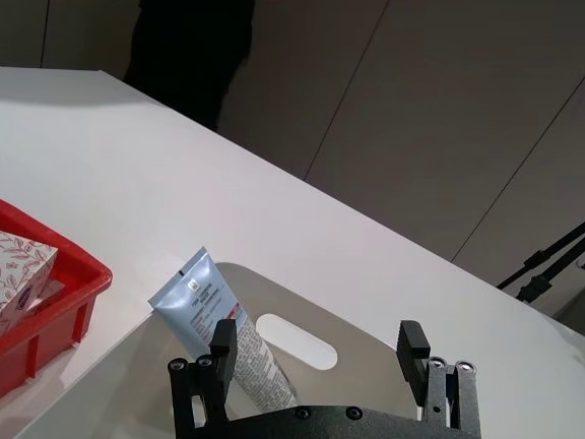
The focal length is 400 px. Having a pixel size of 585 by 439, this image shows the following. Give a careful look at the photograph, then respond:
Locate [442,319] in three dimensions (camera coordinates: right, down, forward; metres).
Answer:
(0.249, 0.167, 0.658)

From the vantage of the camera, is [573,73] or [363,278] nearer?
[363,278]

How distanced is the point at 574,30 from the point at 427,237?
1.03 metres

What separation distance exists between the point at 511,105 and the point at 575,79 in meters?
0.23

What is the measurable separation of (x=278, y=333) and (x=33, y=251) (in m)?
0.27

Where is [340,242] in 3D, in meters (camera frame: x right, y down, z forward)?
(0.090, 0.043, 0.744)

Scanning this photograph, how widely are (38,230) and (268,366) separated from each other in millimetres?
240

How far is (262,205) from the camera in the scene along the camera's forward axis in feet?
2.44

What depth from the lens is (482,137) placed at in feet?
5.69

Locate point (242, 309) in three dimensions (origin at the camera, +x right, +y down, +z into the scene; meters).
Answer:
(-0.042, 0.076, 0.337)

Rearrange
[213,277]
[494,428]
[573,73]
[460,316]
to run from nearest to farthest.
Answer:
[213,277], [494,428], [460,316], [573,73]

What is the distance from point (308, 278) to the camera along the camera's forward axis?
2.010 ft

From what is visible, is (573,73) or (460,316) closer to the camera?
(460,316)

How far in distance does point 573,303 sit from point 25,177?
7.355 ft

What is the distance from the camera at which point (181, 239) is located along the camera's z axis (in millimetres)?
571

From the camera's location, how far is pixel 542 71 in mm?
1565

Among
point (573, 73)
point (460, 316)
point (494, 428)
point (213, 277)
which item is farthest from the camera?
point (573, 73)

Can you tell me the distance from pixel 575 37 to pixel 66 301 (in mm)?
1877

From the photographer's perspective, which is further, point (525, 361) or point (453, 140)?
point (453, 140)

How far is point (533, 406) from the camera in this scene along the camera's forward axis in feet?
1.85

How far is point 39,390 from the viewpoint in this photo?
0.32 meters

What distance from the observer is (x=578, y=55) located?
151.4 cm

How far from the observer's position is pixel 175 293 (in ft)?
0.95
